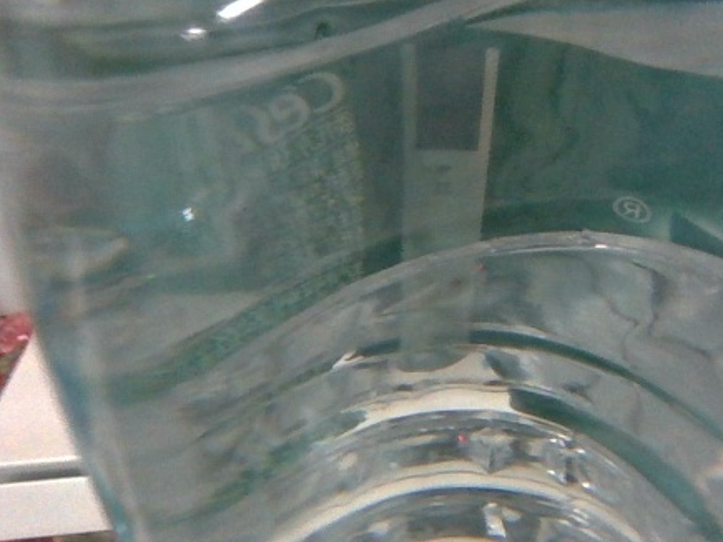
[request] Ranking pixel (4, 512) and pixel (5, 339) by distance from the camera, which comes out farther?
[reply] Pixel (5, 339)
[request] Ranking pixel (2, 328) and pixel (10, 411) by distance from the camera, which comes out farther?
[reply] Pixel (2, 328)
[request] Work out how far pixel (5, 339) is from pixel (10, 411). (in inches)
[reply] 17 inches
